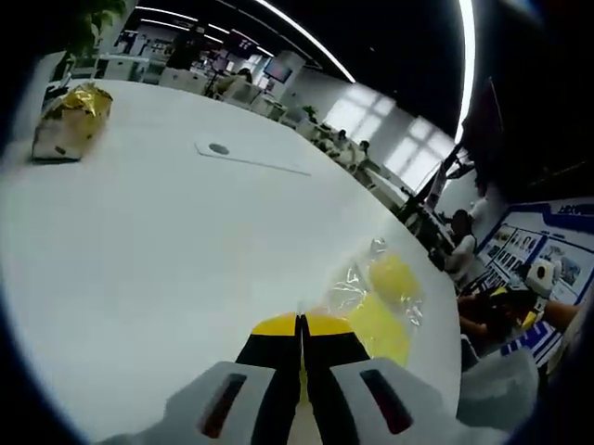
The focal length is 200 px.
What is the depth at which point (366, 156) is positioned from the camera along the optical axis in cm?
396.1

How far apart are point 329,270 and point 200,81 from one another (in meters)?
3.057

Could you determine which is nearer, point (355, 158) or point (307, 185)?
point (307, 185)

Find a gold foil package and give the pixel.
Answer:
(71, 126)

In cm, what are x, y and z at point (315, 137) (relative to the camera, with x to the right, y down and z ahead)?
(33.5, -199.5, 430.8)

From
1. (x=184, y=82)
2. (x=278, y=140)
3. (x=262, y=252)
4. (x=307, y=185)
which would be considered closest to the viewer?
(x=262, y=252)

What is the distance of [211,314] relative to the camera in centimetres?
11.5

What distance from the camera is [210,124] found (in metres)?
0.398

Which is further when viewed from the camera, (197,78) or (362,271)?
(197,78)

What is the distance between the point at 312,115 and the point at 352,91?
1728 millimetres

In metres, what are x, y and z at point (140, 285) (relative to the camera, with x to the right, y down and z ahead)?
(-0.108, 0.042, 0.095)

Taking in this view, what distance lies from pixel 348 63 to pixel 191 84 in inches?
158.89

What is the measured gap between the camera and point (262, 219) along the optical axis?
0.773ft

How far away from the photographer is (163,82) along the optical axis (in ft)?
4.723

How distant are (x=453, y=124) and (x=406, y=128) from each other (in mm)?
1283

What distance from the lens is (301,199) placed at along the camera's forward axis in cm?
34.4

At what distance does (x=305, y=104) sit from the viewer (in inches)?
210.36

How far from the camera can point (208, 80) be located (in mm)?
2201
